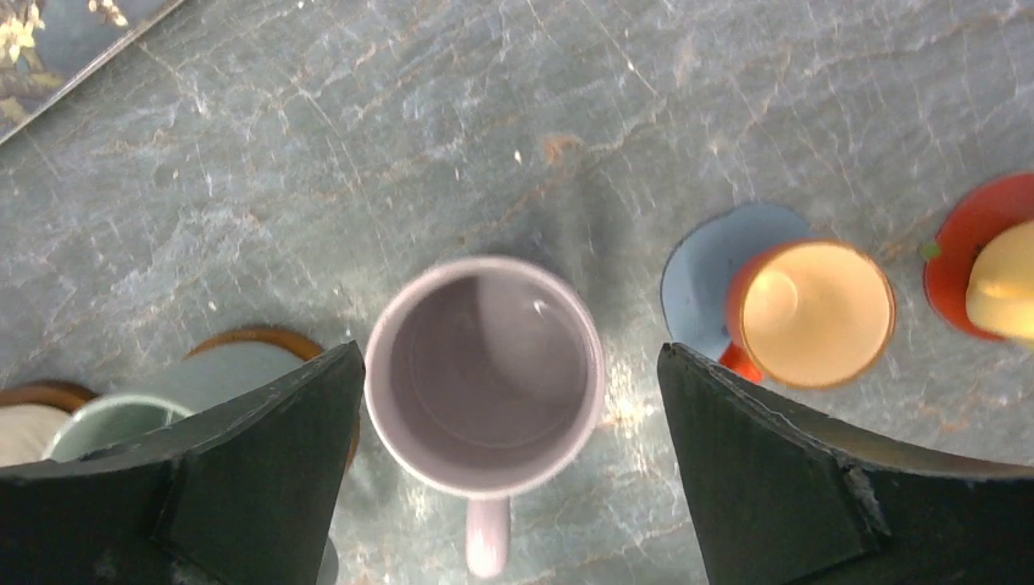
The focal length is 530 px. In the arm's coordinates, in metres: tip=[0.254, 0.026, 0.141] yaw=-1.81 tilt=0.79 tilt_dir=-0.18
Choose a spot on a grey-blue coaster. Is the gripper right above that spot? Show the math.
Grey-blue coaster: pixel (759, 226)
Going straight down, the gripper lands at: (525, 302)
Gap right in the image ~ 0.120 m
Gap up in the image ~ 0.041 m
Image right, in the arm's axes = (cos(yaw), sin(yaw)) = (cos(-1.81), sin(-1.81)) = (-0.237, -0.972)
Image up, in the arm's axes = (-sin(yaw), cos(yaw)) = (0.972, -0.237)
Move = gap right * image right + gap up * image up = 0.120 * (-0.237, -0.972) + 0.041 * (0.972, -0.237) = (0.011, -0.126) m
Target = tip + move = (0.254, 0.026) + (0.011, -0.126) = (0.265, -0.100) m
Length of the move = sqrt(0.011**2 + (-0.126)**2) = 0.126 m
Lined up (within 0.02 m)? 0.126 >= 0.02, so no
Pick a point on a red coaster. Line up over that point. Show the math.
Red coaster: pixel (996, 207)
Going straight down, the gripper lands at: (525, 302)
Gap right in the image ~ 0.237 m
Gap up in the image ~ 0.050 m
Image right, in the arm's axes = (cos(yaw), sin(yaw)) = (cos(-1.81), sin(-1.81)) = (-0.237, -0.972)
Image up, in the arm's axes = (-sin(yaw), cos(yaw)) = (0.972, -0.237)
Move = gap right * image right + gap up * image up = 0.237 * (-0.237, -0.972) + 0.050 * (0.972, -0.237) = (-0.008, -0.242) m
Target = tip + move = (0.254, 0.026) + (-0.008, -0.242) = (0.246, -0.216) m
Length of the move = sqrt((-0.008)**2 + (-0.242)**2) = 0.242 m
Lined up before moving (within 0.02 m)? 0.242 >= 0.02, so no
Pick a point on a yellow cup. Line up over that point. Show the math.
Yellow cup: pixel (996, 277)
Going straight down, the gripper lands at: (525, 302)
Gap right in the image ~ 0.215 m
Gap up in the image ~ 0.016 m
Image right, in the arm's axes = (cos(yaw), sin(yaw)) = (cos(-1.81), sin(-1.81)) = (-0.237, -0.972)
Image up, in the arm's axes = (-sin(yaw), cos(yaw)) = (0.972, -0.237)
Move = gap right * image right + gap up * image up = 0.215 * (-0.237, -0.972) + 0.016 * (0.972, -0.237) = (-0.035, -0.213) m
Target = tip + move = (0.254, 0.026) + (-0.035, -0.213) = (0.219, -0.187) m
Length of the move = sqrt((-0.035)**2 + (-0.213)**2) = 0.216 m
Lined up before moving (within 0.02 m)? 0.216 >= 0.02, so no
